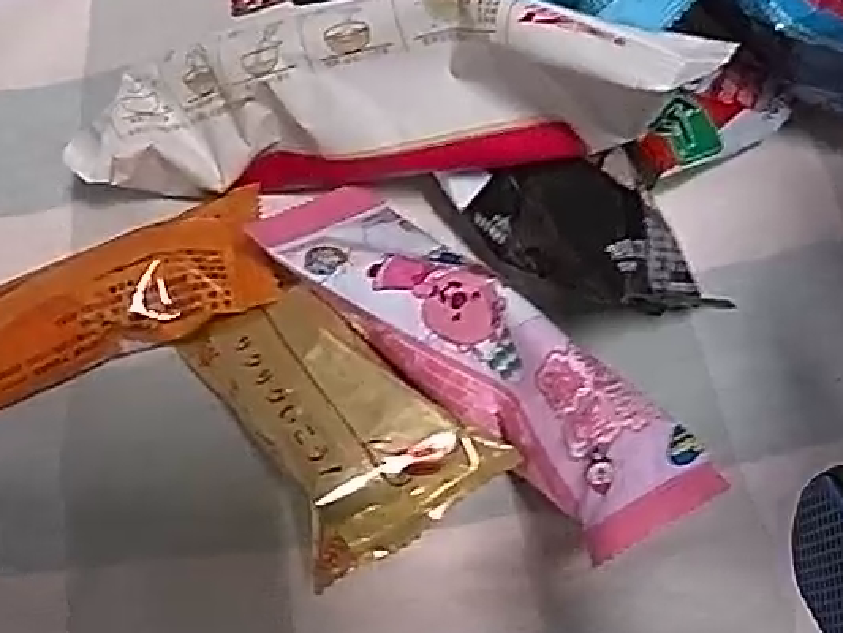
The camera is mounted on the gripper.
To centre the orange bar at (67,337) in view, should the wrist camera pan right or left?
Left.
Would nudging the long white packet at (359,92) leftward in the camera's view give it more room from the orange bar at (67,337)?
No.
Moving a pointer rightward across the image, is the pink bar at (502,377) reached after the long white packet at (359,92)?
Yes.
